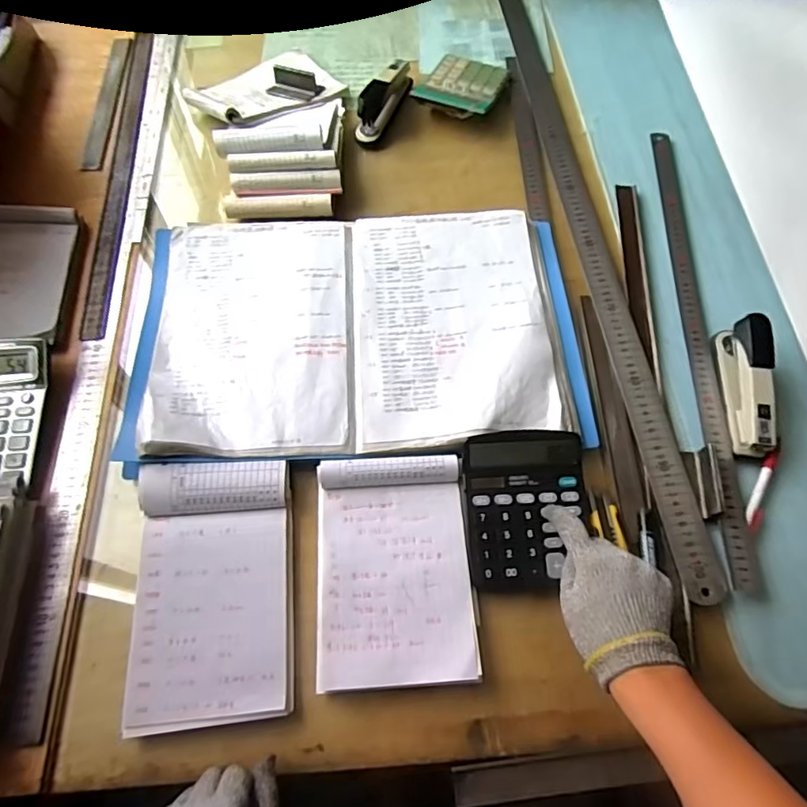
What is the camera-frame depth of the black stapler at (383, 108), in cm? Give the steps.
Opposite edges: (406, 60), (357, 143)
Physical span parallel to the image plane ≈ 13.4 cm
Span in the image = sqrt((406 - 357)^2 + (143 - 60)^2) = 96 px
Focal length ≈ 540 px
Depth = focal length * physical span / span in the image = 540 * 13.4 / 96 = 75.4 cm
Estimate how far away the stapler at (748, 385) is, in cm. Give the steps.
Opposite edges: (742, 317), (755, 458)
Physical span parallel to the image plane ≈ 14.7 cm
Span in the image = sqrt((755 - 742)^2 + (458 - 317)^2) = 142 px
Depth = focal length * physical span / span in the image = 540 * 14.7 / 142 = 55.9 cm
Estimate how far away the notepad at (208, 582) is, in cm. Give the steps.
Opposite edges: (208, 461), (208, 727)
Physical span parallel to the image plane ≈ 24.2 cm
Span in the image = 727 - 461 = 266 px
Depth = focal length * physical span / span in the image = 540 * 24.2 / 266 = 49.1 cm
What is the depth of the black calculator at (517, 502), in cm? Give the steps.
Opposite edges: (526, 431), (526, 592)
Physical span parallel to the image plane ≈ 15.3 cm
Span in the image = 592 - 431 = 161 px
Depth = focal length * physical span / span in the image = 540 * 15.3 / 161 = 51.3 cm
